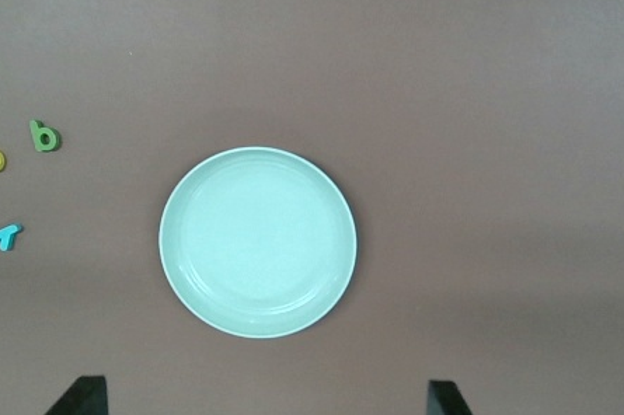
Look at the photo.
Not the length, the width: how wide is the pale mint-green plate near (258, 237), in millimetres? About 199 mm.
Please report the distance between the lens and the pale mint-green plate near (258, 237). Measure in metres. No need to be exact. Close to 0.56 m.
